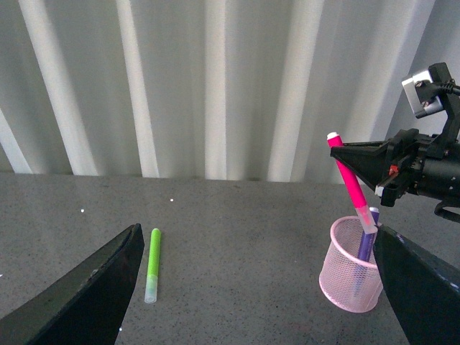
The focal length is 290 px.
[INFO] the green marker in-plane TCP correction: left by 5 inches and down by 10 inches
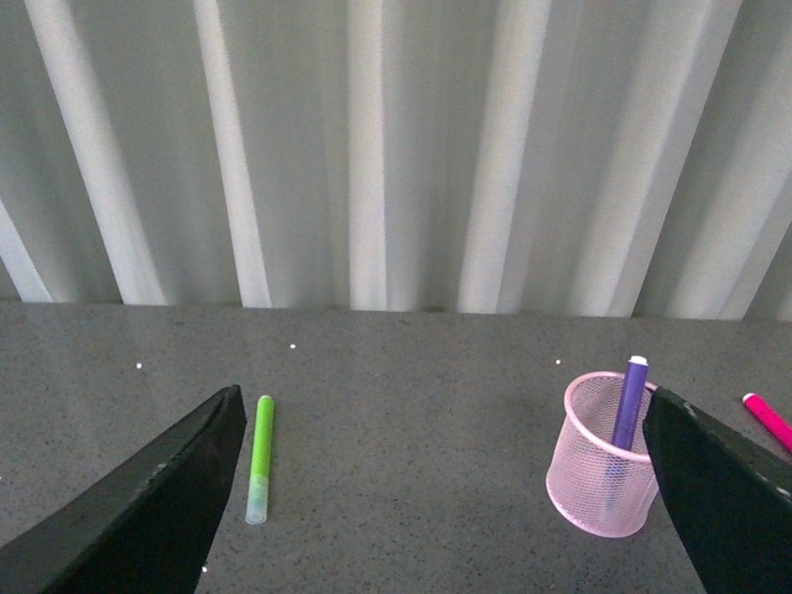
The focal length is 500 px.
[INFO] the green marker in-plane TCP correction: left by 5 inches and down by 10 inches
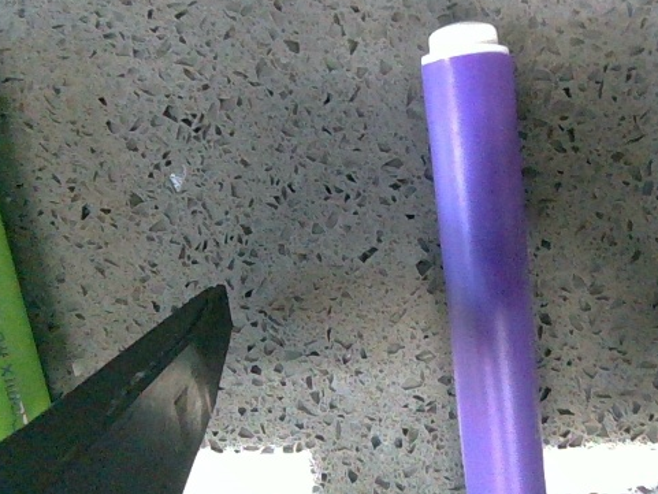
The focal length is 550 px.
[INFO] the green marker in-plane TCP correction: left by 3 inches and down by 0 inches
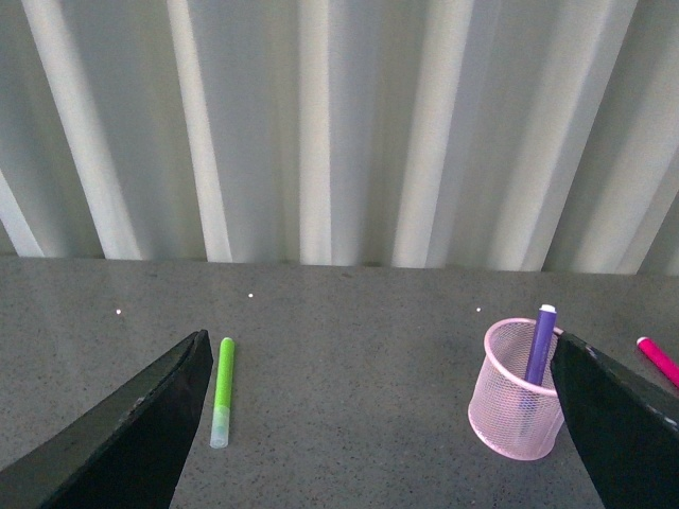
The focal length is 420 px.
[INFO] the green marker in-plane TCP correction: left by 5 inches and down by 10 inches
